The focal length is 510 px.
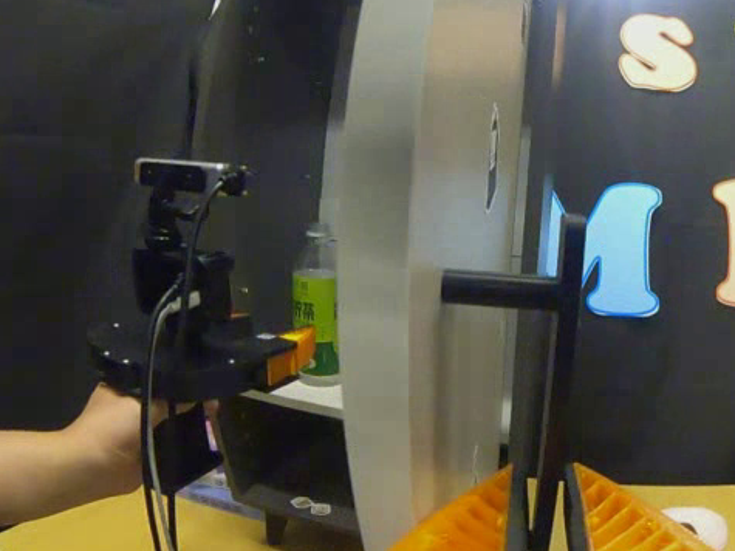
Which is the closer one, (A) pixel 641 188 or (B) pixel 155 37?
(B) pixel 155 37

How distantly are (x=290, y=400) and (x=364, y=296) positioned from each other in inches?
16.41

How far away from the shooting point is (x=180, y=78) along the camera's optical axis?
61.7 centimetres

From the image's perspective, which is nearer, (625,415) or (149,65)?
(149,65)

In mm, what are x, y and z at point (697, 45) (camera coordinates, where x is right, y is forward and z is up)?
(741, 860, 636)

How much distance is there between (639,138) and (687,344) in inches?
19.92

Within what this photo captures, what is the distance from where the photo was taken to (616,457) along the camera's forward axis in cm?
83.0

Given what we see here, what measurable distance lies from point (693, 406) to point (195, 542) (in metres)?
0.940

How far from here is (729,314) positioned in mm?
758

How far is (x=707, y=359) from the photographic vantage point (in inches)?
30.31

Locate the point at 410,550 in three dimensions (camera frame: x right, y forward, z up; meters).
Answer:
(0.004, 0.092, -0.066)

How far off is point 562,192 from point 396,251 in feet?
3.076

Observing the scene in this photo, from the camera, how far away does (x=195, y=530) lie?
0.662 metres

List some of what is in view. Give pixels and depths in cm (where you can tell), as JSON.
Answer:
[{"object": "bottle", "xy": [314, 296], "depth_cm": 49.6}, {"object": "small pale round coaster", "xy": [697, 528]}, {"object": "white door", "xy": [423, 220]}]

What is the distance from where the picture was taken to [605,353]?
2.797ft

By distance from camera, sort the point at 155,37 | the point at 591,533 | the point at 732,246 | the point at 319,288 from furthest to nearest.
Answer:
1. the point at 732,246
2. the point at 155,37
3. the point at 319,288
4. the point at 591,533

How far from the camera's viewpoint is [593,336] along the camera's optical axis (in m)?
0.866

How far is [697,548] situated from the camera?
0.226 ft
